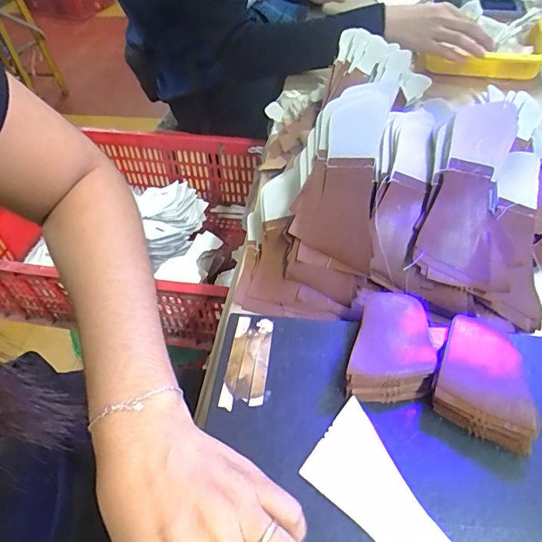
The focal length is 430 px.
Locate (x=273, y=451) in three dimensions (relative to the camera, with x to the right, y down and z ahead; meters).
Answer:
(0.002, 0.121, 0.290)

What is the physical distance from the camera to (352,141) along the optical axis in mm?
386

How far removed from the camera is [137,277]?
0.293 m

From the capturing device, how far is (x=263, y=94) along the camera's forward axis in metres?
0.767

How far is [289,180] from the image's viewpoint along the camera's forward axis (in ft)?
1.466

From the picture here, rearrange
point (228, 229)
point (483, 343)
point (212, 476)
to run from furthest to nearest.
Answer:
point (228, 229), point (483, 343), point (212, 476)

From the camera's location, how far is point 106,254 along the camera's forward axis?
0.948 feet

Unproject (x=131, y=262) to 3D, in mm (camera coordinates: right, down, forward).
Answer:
(-96, -6, 297)

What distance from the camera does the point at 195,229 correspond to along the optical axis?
96.0 cm

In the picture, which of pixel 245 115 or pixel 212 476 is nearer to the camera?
pixel 212 476

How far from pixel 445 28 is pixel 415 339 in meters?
0.545

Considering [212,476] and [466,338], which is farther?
[466,338]

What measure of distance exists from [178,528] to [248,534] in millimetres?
34

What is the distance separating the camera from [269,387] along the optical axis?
32.4 cm

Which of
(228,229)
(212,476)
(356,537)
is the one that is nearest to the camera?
(212,476)

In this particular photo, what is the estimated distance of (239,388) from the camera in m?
0.324

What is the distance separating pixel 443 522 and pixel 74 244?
29.5cm

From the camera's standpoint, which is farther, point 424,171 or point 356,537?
point 424,171

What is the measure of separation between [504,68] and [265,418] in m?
0.646

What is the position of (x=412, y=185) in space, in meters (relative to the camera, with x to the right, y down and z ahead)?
(0.123, -0.074, 0.373)

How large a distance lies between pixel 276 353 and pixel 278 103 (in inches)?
17.20

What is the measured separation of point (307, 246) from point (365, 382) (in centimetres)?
14.4

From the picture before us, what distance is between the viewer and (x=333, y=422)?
300 mm
